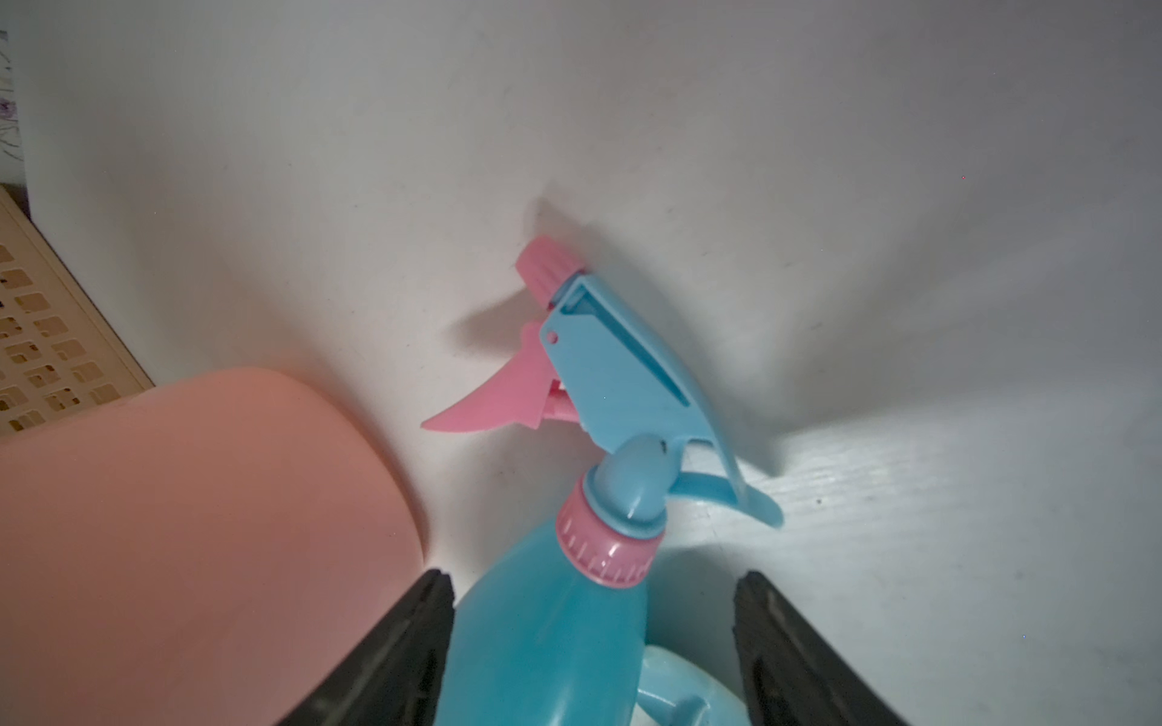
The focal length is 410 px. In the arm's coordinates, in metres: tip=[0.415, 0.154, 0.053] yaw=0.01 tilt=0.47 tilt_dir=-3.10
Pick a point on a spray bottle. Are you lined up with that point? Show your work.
Spray bottle: pixel (546, 634)
Going straight down, the gripper lands at: (610, 548)
Error right in the picture ≈ -0.010 m
Error up in the picture ≈ -0.019 m
Picture right, in the arm's axes = (cos(yaw), sin(yaw)) = (cos(0.01), sin(0.01)) = (1.000, 0.010)
Picture up, in the arm's axes = (-sin(yaw), cos(yaw)) = (-0.010, 1.000)
Move = error right × picture right + error up × picture up = -0.010 × (1.000, 0.010) + (-0.019) × (-0.010, 1.000) = (-0.010, -0.019) m
New position = tip + move = (0.415, 0.154) + (-0.010, -0.019) = (0.405, 0.135) m
Length of the move = √((-0.010)² + (-0.019)²) = 0.021 m
Lined up (within 0.02 m)? 0.021 ≥ 0.02, so no
